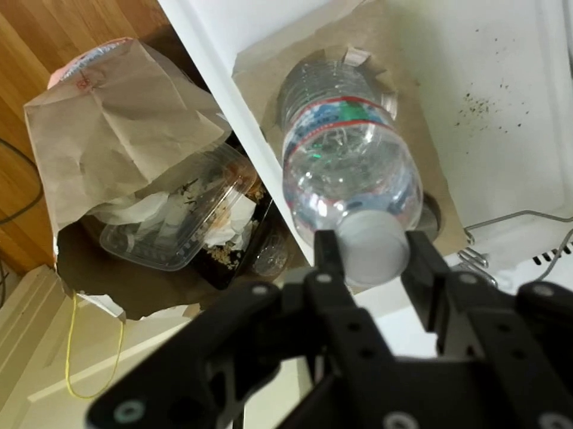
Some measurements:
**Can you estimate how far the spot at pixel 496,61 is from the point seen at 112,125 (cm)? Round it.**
They're about 45 cm apart.

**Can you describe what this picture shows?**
A black gripper is at a clear plastic bottle with a white cap above a white surface with dark crumbs, next to an open brown paper bag holding used clear containers and other trash.

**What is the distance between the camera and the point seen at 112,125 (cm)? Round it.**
It's about 57 cm away.

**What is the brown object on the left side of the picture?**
It is an open brown paper bag with trash in it.

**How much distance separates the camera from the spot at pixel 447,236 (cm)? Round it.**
Its depth is about 36 cm.

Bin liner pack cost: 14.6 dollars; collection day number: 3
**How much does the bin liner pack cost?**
14.6 dollars

